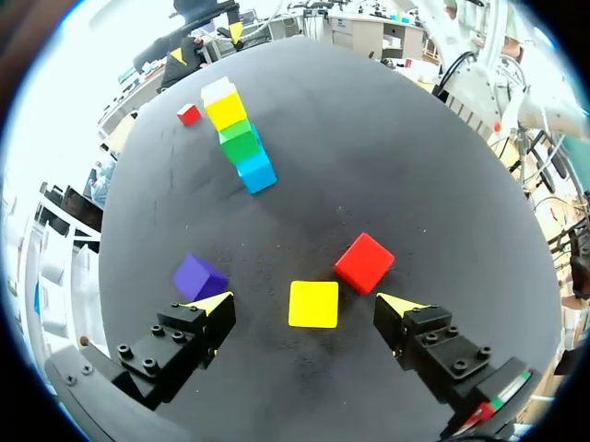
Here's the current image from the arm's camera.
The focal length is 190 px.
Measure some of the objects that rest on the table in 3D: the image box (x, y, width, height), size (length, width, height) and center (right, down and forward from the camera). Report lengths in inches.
blue cube: [237, 148, 40, 46], [1.2, 0.8, 1.3], [-1.4, -1.7, 7.2] in

